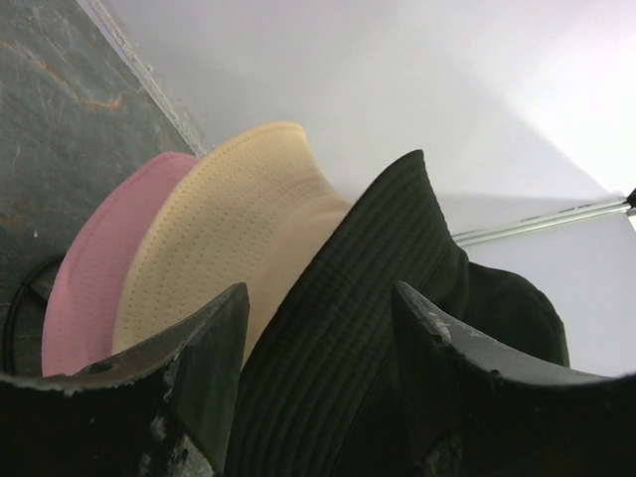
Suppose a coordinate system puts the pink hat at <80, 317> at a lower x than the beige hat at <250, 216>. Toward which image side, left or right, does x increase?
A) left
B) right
B
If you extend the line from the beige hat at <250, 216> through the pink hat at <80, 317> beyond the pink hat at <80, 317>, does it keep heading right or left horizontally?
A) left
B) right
A
